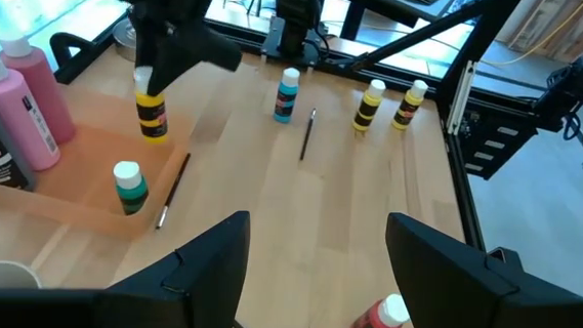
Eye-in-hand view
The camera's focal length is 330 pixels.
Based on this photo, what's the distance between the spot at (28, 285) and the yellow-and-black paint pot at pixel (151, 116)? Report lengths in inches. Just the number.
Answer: 8.6
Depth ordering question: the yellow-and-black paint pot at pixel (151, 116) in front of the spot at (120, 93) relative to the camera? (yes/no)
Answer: Yes
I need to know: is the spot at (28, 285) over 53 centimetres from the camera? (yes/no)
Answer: No
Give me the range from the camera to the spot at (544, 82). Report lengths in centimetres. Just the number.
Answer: 280.8
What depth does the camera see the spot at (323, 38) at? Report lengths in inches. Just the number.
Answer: 29.9
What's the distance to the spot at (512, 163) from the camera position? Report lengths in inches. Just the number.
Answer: 80.6
